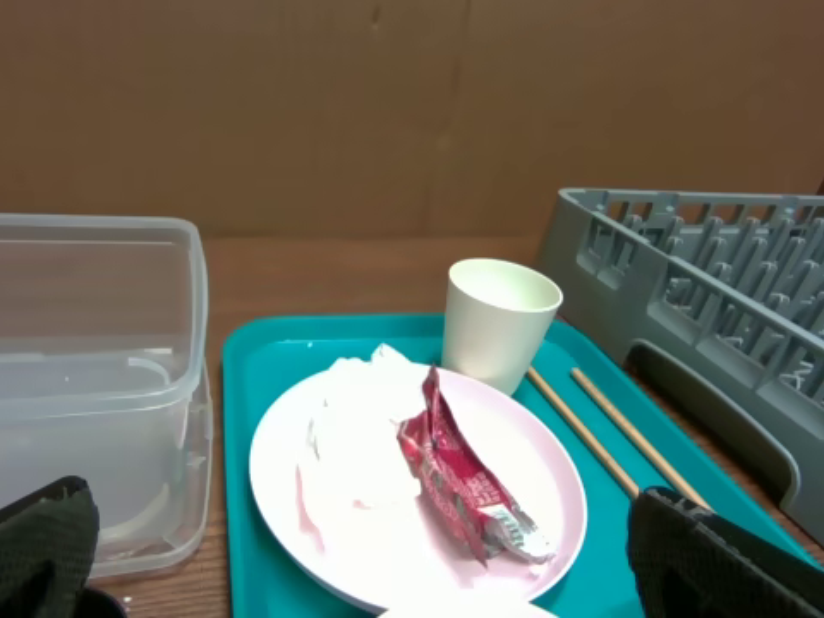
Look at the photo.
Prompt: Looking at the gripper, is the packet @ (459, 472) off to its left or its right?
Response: right

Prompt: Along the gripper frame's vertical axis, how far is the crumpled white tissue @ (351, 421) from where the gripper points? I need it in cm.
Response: 13.5 centimeters down

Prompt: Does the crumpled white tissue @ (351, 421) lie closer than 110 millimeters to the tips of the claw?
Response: nope

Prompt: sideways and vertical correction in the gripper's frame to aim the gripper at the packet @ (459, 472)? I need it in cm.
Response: 5.2 centimeters right, 14.5 centimeters down

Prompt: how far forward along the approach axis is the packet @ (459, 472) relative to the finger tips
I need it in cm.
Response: 16.8 centimeters

